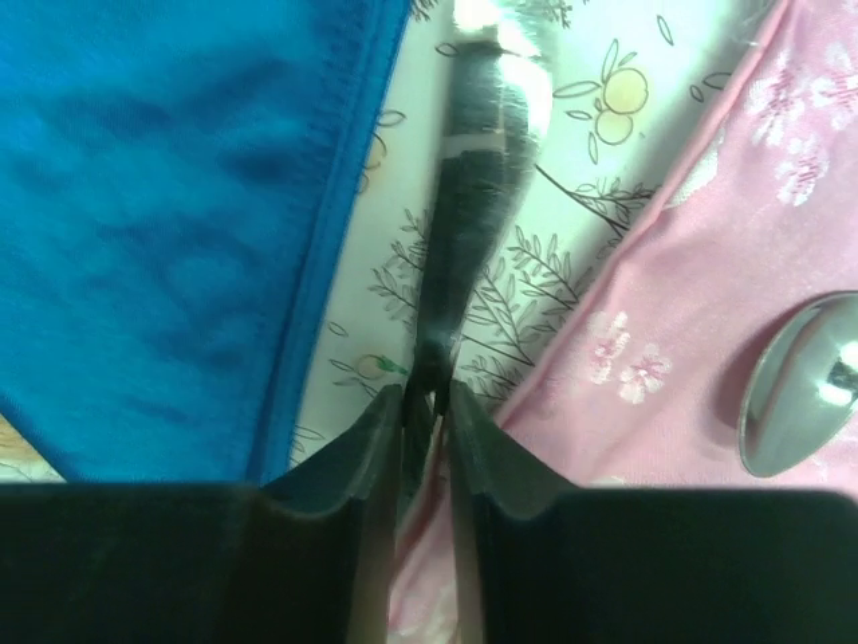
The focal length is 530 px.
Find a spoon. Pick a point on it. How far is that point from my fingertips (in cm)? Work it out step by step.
Where the fingertips would meet: at (424, 395), depth ≈ 14.9 cm
Spoon: at (799, 401), depth ≈ 13.4 cm
Ahead = object depth − fingertip depth = 13.4 − 14.9 = -1.5 cm
Right of the fingertips ≈ 9.7 cm
Down from the fingertips ≈ 0.0 cm
Total distance = √(ahead² + right² + down²) = √((-1.5)² + 9.7² + 0.0²) = 9.8 cm
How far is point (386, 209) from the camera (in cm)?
13.0
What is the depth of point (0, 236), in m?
0.132
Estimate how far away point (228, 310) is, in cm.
14.0
